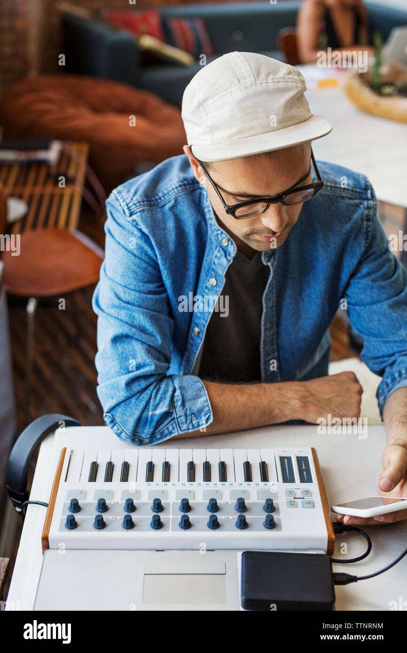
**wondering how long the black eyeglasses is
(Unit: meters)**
Around 0.13 m long.

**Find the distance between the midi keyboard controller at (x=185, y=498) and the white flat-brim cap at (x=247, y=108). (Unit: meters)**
Roughly 0.50 m.

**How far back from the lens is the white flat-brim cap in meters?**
Estimated at 1.26 m.

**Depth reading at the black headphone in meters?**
That's 1.34 m.

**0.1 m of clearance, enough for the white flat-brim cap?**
No.

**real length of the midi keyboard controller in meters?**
Around 0.35 m, longest side.

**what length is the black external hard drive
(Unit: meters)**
Approximately 0.11 m.

